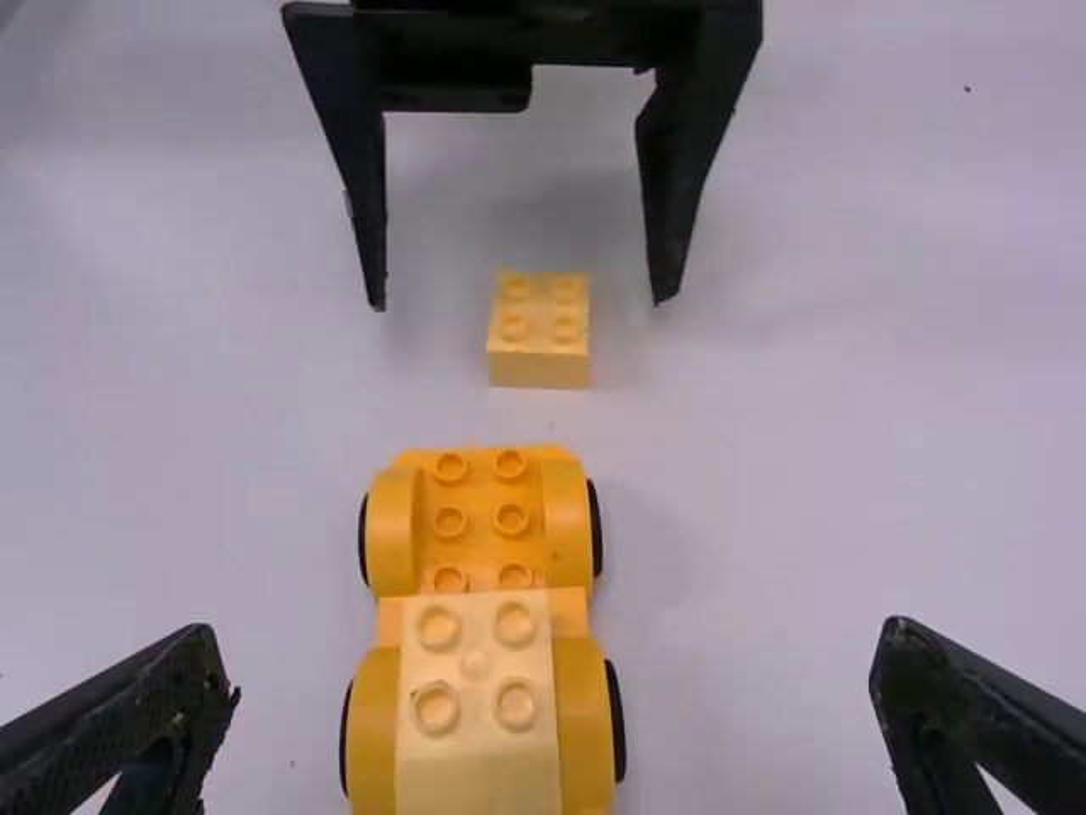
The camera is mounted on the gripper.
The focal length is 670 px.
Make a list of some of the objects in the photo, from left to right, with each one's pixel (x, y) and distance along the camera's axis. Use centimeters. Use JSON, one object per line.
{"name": "yellow toy brick", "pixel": [477, 715], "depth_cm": 13.0}
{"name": "yellow toy brick", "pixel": [538, 335], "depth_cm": 20.9}

